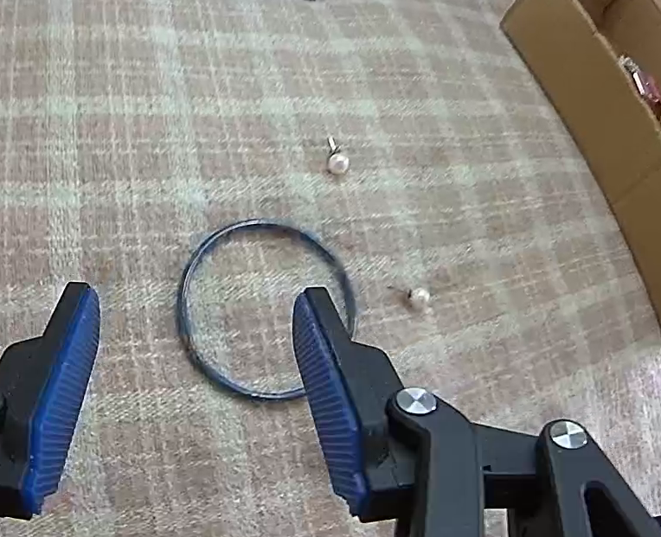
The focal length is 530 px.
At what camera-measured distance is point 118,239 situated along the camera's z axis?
17.8 cm

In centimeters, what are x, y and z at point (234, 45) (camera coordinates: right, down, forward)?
(-4.2, -10.4, 23.1)

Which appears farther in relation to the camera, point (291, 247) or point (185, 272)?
point (291, 247)

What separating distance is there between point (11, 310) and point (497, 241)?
8.44 inches

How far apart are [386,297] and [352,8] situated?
166mm

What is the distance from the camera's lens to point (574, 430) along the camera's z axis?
8.2 centimetres

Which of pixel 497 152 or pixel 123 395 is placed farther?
pixel 497 152

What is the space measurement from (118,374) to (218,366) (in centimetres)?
3.4

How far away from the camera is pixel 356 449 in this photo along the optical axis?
80 mm

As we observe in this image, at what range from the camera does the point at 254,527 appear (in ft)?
0.546

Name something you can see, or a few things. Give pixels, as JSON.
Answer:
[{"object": "thin dark blue bangle", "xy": [264, 310]}]

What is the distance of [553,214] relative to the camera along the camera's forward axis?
0.281 m

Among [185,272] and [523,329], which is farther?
[523,329]

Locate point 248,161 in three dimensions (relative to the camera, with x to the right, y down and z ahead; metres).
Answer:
(-0.033, -0.044, 0.212)

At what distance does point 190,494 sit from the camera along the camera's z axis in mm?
161

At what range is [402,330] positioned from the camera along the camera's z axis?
215 mm

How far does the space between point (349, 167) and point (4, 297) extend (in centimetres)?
15.0

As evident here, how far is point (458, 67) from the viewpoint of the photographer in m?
0.293
